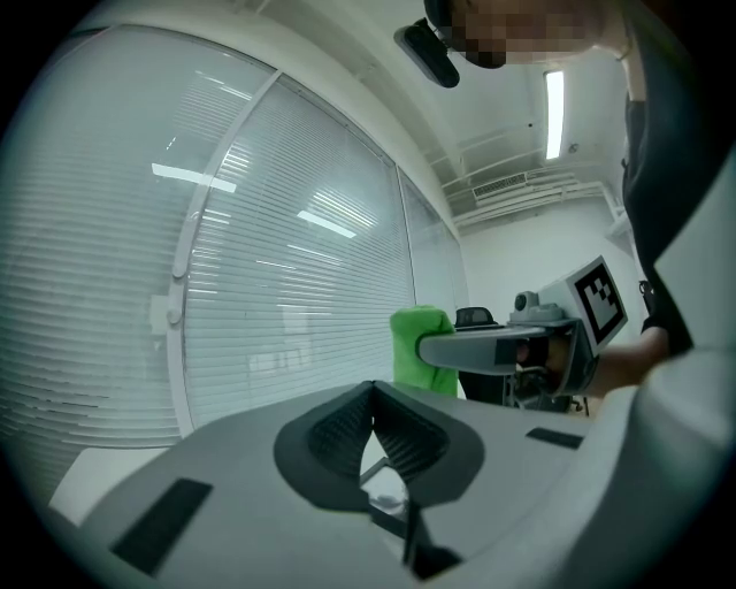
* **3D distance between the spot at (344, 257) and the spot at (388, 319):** 14 inches
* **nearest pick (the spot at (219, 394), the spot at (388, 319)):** the spot at (219, 394)
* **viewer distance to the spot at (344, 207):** 28 inches
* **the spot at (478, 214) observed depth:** 92 inches
